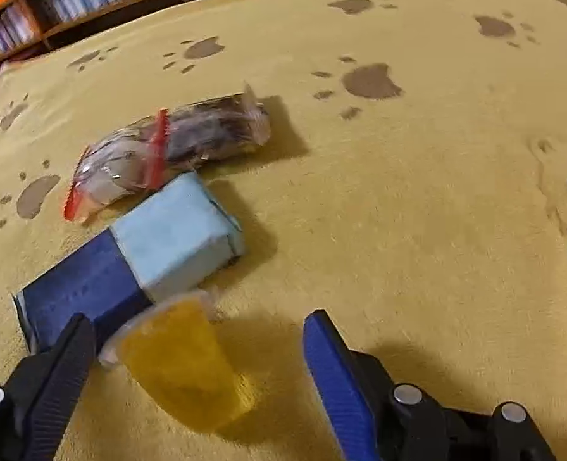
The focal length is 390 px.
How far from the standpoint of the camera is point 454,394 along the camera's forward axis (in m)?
0.118

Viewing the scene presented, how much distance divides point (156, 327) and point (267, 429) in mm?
53

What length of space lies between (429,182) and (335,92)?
0.093m

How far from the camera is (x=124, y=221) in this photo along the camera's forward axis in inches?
7.04

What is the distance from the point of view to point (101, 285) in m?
0.156

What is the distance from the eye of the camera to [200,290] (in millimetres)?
164

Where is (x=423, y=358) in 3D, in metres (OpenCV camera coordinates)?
(0.052, 0.045, 0.129)

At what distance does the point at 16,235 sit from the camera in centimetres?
21.4

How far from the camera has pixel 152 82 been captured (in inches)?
11.71

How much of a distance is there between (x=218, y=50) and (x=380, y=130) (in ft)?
0.584

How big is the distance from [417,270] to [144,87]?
26.0 cm

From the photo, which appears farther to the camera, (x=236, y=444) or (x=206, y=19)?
(x=206, y=19)

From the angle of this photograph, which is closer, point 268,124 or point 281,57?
point 268,124

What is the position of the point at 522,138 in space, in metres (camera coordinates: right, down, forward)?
(0.134, -0.047, 0.181)

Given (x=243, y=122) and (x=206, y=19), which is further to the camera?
(x=206, y=19)

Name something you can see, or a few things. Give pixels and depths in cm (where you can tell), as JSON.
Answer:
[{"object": "yellow fleece cloth", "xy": [424, 243], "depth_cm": 15.8}, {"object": "yellow jelly cup", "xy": [183, 370], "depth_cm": 11.9}, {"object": "clear bag", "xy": [164, 148]}, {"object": "flat box", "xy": [133, 262], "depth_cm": 16.1}]

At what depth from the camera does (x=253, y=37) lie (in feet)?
1.015

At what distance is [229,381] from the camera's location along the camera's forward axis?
0.125m
